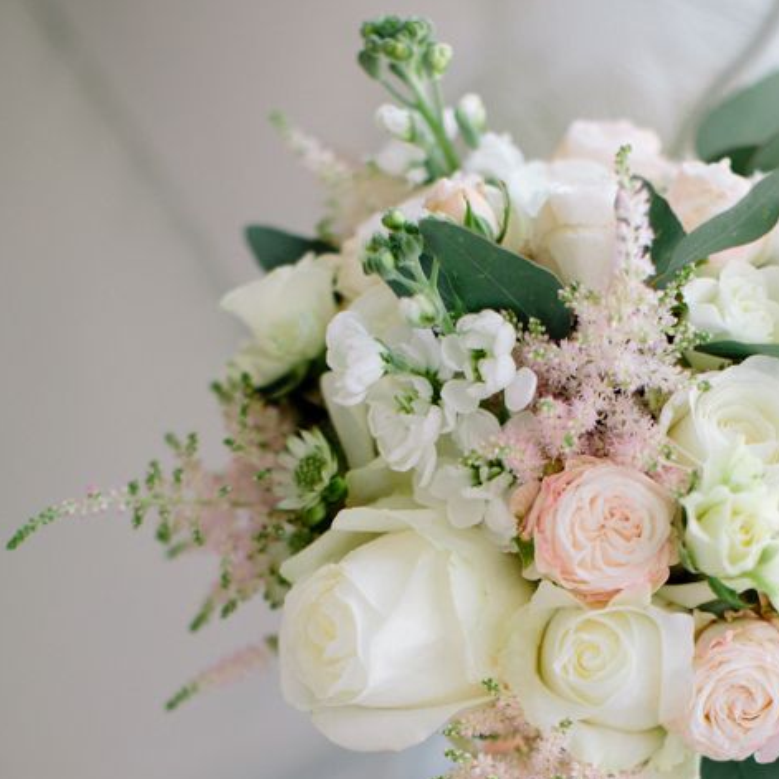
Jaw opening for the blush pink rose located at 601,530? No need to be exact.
48 millimetres
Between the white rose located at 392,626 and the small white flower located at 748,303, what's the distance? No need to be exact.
163 millimetres
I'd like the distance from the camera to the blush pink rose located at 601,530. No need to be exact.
513 millimetres
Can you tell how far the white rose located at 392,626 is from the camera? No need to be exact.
530 millimetres
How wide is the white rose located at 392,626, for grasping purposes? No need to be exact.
78 millimetres
